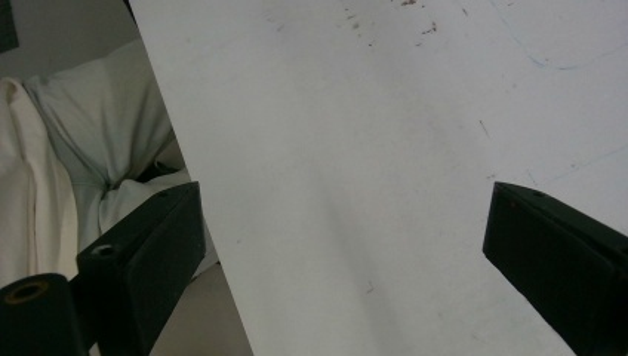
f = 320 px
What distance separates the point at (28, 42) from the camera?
Roughly 110.1 cm from the viewpoint.

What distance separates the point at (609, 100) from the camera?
Roughly 25.6 cm from the viewpoint.

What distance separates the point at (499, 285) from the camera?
Roughly 23.7 cm from the viewpoint.

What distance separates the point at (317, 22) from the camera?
Roughly 29.0 cm from the viewpoint.

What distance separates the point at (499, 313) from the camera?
Roughly 23.3 cm from the viewpoint.

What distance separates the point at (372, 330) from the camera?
Roughly 23.8 cm from the viewpoint.

